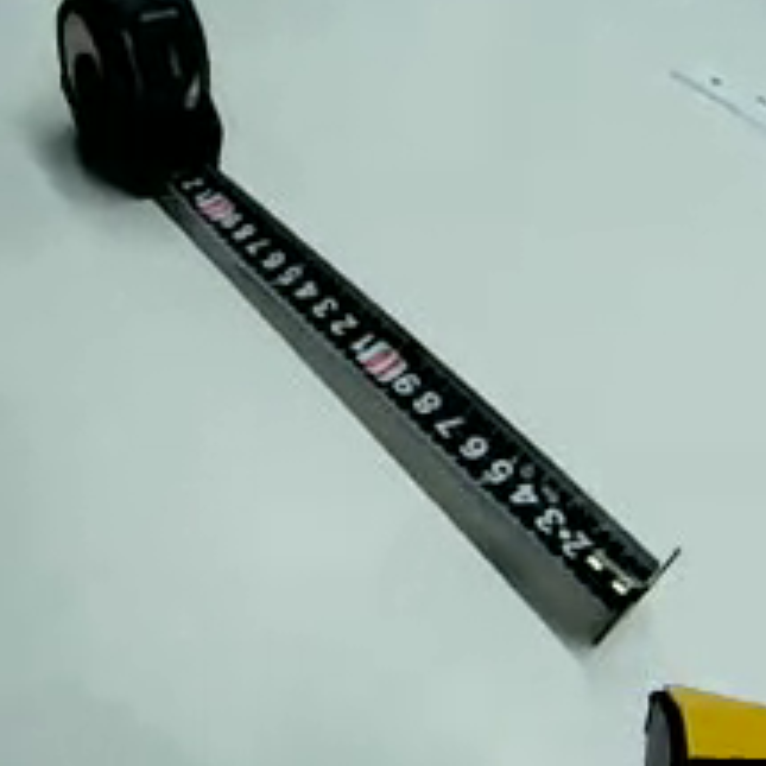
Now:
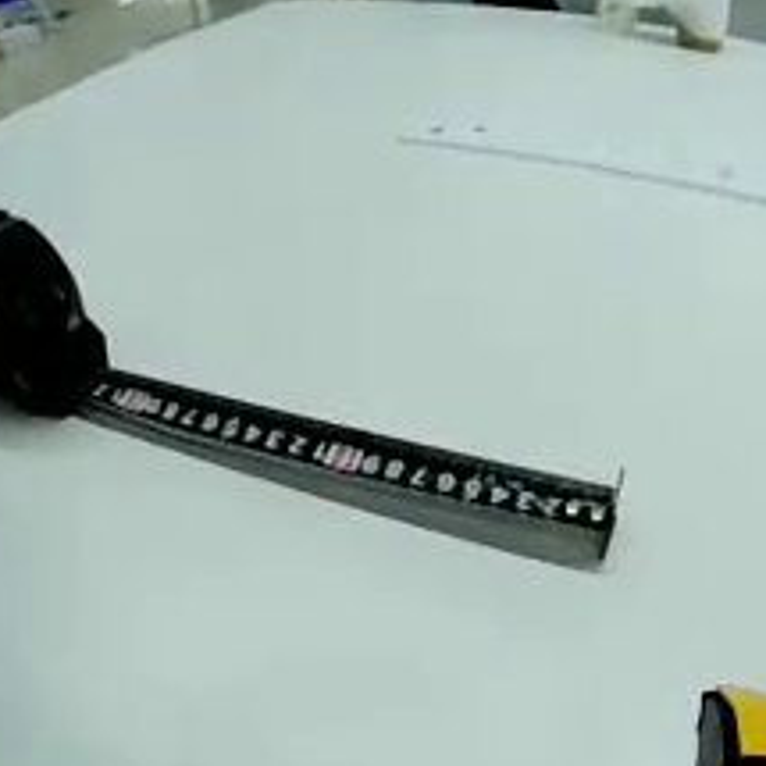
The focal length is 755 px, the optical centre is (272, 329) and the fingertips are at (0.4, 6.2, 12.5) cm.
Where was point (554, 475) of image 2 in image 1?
[600, 509]
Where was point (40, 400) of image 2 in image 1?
[120, 172]
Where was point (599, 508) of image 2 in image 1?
[627, 579]
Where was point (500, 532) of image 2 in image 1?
[501, 543]
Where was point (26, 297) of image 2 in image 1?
[140, 59]
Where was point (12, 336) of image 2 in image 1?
[115, 96]
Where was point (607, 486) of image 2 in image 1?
[653, 558]
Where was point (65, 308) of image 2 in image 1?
[182, 82]
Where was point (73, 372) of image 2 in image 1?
[169, 155]
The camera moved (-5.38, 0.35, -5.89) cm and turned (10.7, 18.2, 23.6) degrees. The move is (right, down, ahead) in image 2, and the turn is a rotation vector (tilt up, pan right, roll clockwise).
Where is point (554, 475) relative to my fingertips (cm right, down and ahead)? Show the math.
Match in image 1: (600, 509)
Lens distortion: significant, but it mostly cancels in the depth
Corrected for the turn = (600, 509) rotated by (-10.7, -18.2, -23.6) degrees = (425, 543)
Parallax in x = 425 - 554 = -129 px
Pixels from centre = 425 - 272 = 153 px
Depth = (focal length * move right - pixels from centre * move ahead) / parallax = (755 * (-5.38) - 153 * (-5.89)) / (-129) = (-4061.9 - (-901.17)) / (-129) = -3160.73 / (-129) = 24.5 cm
Right of the camera ~ 9.7 cm
Down from the camera ~ 5.0 cm
Offset = (right, down, depth) - fingertips = (9.7, 5.0, 24.5) - (0.4, 6.2, 12.5) = (9.3, -1.2, 12.0) cm
Between the fingers? no
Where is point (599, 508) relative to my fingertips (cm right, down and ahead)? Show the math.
Match in image 1: (627, 579)
Lens distortion: significant, but it mostly cancels in the depth
Corrected for the turn = (627, 579) rotated by (-10.7, -18.2, -23.6) degrees = (474, 593)
Parallax in x = 474 - 599 = -125 px
Pixels from centre = 474 - 272 = 202 px
Depth = (focal length * move right - pixels from centre * move ahead) / parallax = (755 * (-5.38) - 202 * (-5.89)) / (-125) = (-4061.9 - (-1189.78)) / (-125) = -2872.12 / (-125) = 23.0 cm
Right of the camera ~ 10.9 cm
Down from the camera ~ 6.0 cm
Offset = (right, down, depth) - fingertips = (10.9, 6.0, 23.0) - (0.4, 6.2, 12.5) = (10.5, -0.2, 10.5) cm
Between the fingers? no
